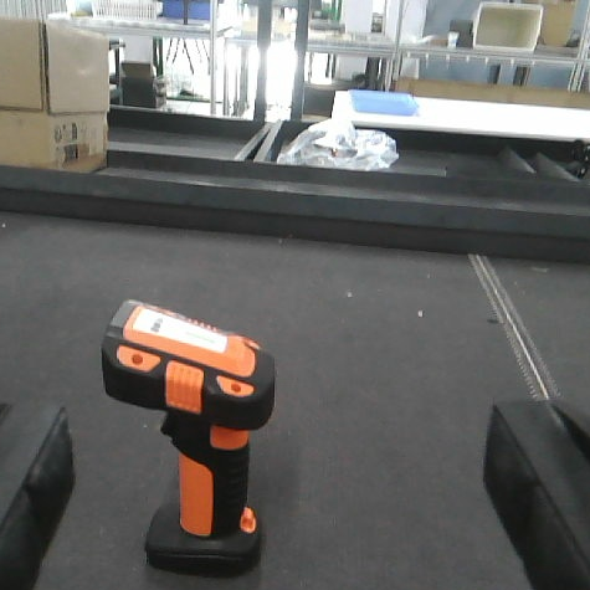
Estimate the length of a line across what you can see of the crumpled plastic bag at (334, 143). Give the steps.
True size ≈ 28.6 cm
Endpoints: (294, 140), (396, 148)
Apparent size = √((396 - 294)² + (148 - 140)²) = 102 px
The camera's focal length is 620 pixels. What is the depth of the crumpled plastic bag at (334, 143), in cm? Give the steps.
Distance from the camera = focal length × true size / apparent size = 620 × 28.6 / 102 = 173.8 cm
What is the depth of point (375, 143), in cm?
168.5
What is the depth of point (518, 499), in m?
0.097
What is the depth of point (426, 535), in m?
0.459
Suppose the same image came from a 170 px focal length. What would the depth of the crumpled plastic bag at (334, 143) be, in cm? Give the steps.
Distance from the camera = focal length × true size / apparent size = 170 × 28.6 / 102 = 47.7 cm
